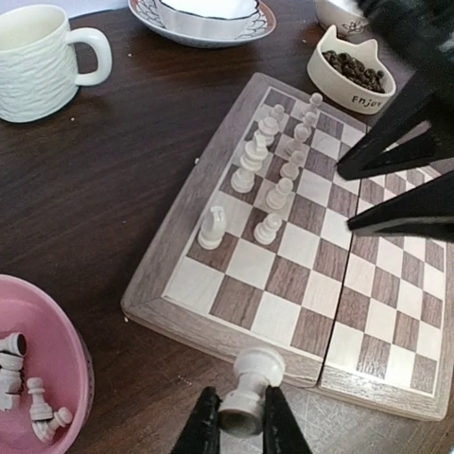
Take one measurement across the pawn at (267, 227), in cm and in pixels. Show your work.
True span ≈ 2.5 cm
Opposite edges: (260, 243), (275, 212)
Apparent span = √((275 − 260)² + (243 − 212)²) = 34 px
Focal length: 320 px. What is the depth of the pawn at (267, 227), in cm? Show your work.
Distance = focal length × true span / apparent span = 320 × 2.5 / 34 = 23.5 cm
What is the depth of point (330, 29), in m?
0.37
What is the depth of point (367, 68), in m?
0.42
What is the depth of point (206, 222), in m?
0.20
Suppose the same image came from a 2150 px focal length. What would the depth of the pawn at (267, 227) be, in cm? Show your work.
Distance = focal length × true span / apparent span = 2150 × 2.5 / 34 = 158.1 cm
